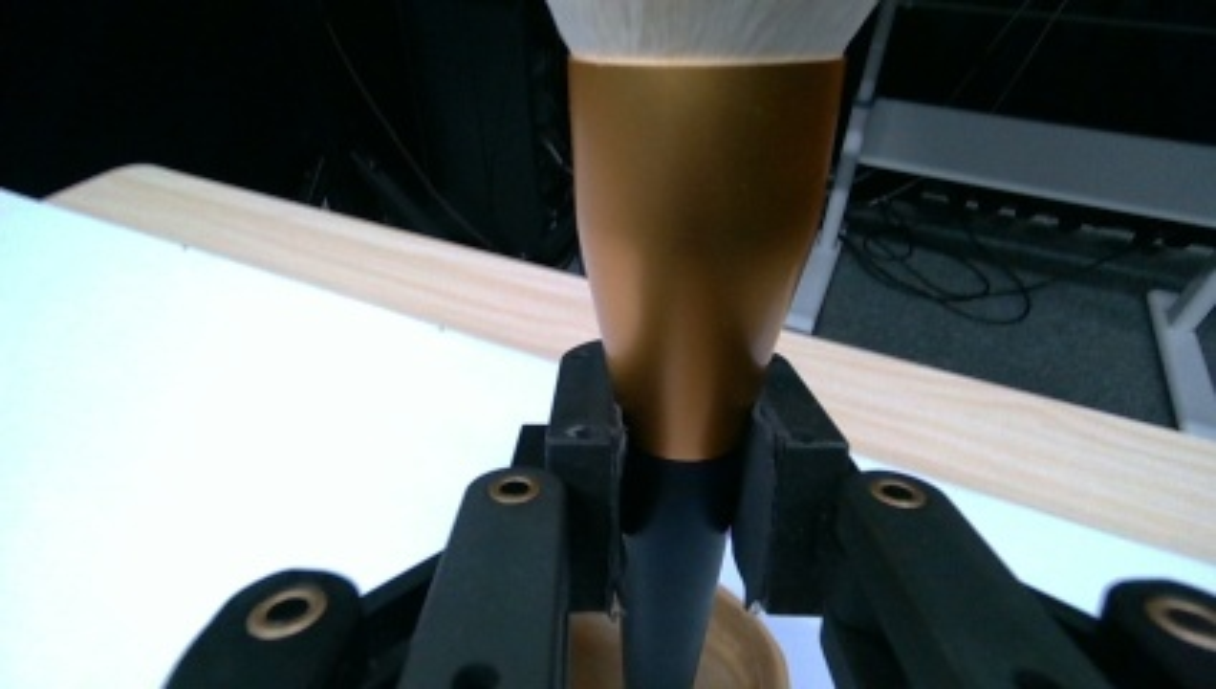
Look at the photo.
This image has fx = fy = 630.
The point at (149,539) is 0.000 metres above the table.
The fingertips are 0.136 metres off the table.
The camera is 0.216 metres above the table.
